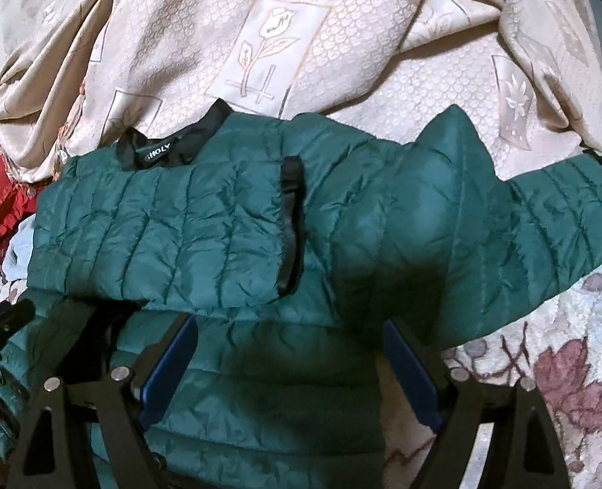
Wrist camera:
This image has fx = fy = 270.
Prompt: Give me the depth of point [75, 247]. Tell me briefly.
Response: Close to 22.2cm.

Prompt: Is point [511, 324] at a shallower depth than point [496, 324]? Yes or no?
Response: no

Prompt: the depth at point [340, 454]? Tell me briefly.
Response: Depth: 11.3cm.

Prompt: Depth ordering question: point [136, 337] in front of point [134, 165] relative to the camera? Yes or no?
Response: yes

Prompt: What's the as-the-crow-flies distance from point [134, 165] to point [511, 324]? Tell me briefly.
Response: Around 45.0cm, point to point.

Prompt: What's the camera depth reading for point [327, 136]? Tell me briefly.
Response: About 23.8cm from the camera.

